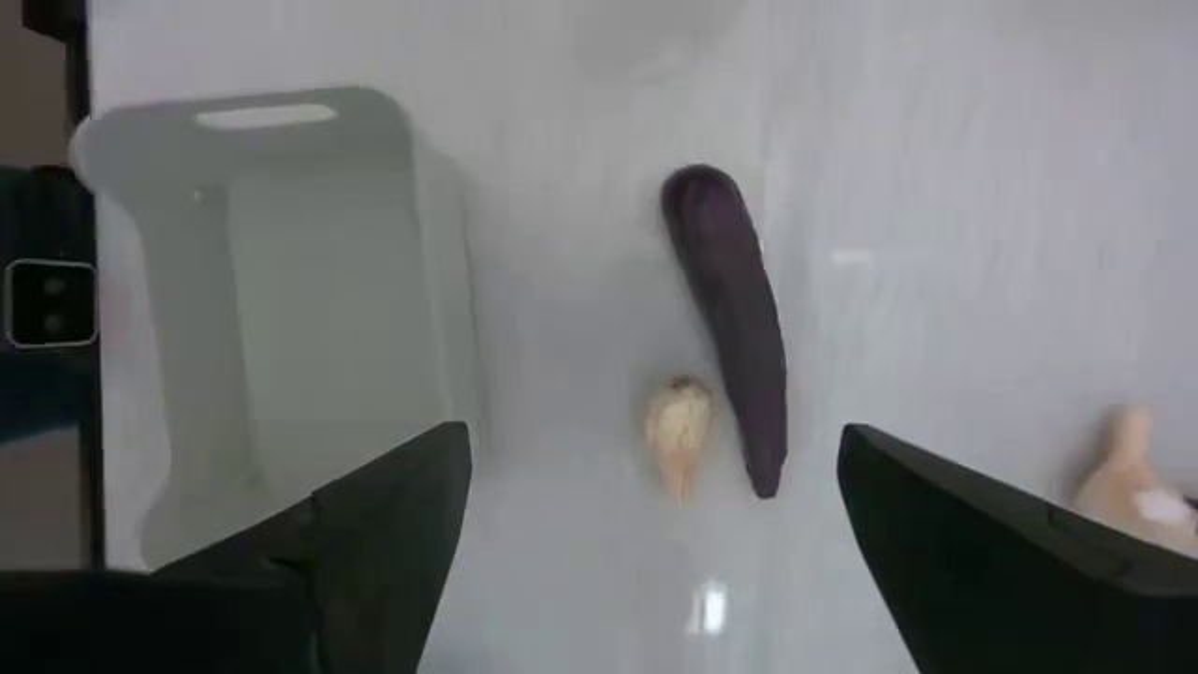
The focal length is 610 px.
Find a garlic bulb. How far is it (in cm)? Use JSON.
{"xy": [680, 435], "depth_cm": 28.3}
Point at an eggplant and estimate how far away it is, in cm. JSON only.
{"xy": [732, 319], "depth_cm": 27.8}
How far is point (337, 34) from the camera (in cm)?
31.0
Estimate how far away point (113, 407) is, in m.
0.332
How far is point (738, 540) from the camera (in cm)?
32.2
